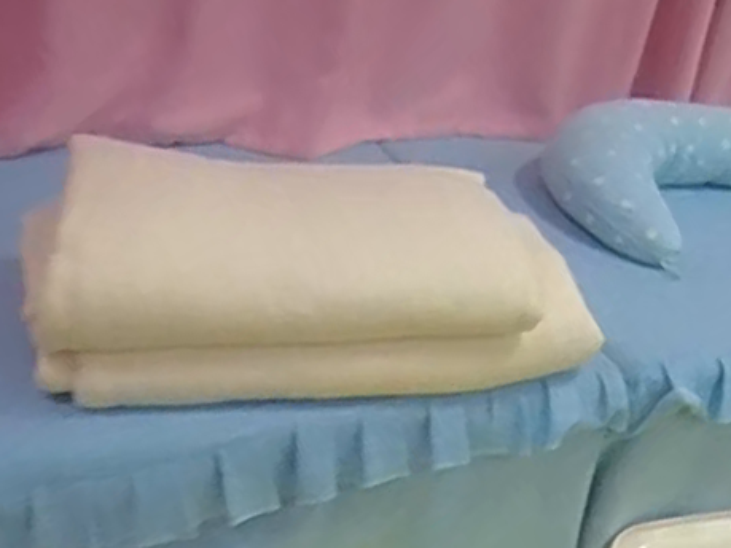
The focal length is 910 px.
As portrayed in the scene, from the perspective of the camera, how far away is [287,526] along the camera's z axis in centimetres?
114.2

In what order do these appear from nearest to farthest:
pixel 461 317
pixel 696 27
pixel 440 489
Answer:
pixel 461 317 → pixel 440 489 → pixel 696 27

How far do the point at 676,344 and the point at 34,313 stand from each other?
110.4 centimetres

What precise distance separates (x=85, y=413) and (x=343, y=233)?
36.9cm

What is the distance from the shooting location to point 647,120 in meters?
1.998

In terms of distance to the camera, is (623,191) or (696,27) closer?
(623,191)

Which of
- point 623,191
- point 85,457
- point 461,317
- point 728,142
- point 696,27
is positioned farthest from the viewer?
point 696,27

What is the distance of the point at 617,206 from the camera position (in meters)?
1.674

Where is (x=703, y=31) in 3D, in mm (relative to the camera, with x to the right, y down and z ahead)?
(873, -628, 2396)

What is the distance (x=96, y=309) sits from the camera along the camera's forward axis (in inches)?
39.88

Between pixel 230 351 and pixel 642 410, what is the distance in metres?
0.633

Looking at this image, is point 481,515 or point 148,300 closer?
point 148,300

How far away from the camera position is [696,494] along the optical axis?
5.171 ft

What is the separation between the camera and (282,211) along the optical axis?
1.094 meters

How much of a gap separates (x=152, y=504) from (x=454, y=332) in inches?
16.59

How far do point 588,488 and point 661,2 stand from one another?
142.5 centimetres

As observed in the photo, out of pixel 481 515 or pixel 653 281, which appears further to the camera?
pixel 653 281

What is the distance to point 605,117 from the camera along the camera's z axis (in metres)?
1.969

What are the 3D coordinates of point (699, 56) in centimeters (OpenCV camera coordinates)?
(88.0, -57.2, 243.7)

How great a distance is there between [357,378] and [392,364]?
0.047 meters

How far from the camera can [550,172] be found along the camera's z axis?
6.235 feet

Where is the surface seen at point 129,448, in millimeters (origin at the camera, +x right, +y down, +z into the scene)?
(-268, 198, 1028)

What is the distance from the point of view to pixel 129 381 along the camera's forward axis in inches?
41.52
